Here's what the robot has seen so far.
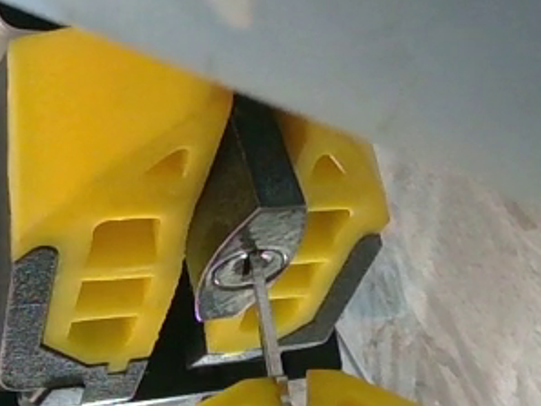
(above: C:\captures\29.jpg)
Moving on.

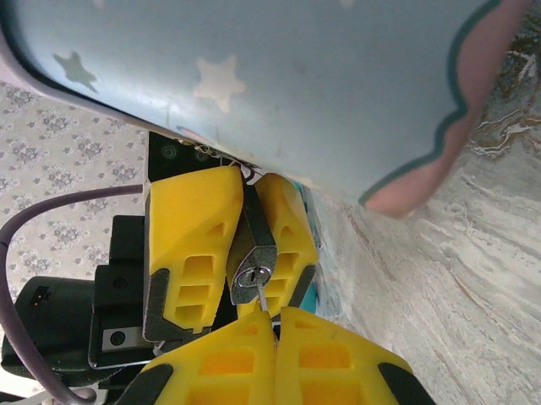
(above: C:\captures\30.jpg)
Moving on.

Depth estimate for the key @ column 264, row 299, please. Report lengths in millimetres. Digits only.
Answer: 115
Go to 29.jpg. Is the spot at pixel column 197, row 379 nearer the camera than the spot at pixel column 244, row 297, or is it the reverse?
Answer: spot at pixel column 244, row 297
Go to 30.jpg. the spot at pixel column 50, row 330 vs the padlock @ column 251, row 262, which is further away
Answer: spot at pixel column 50, row 330
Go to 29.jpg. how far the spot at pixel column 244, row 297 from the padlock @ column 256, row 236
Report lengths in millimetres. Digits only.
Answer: 18
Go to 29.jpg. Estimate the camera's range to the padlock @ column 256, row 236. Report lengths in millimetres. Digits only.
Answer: 97
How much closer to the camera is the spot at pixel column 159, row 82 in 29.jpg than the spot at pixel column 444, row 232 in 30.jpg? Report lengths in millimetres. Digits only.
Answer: 94
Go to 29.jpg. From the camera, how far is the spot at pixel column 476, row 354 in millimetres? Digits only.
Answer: 307
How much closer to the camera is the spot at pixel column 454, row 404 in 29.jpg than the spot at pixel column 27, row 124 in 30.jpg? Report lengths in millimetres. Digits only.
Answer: 330
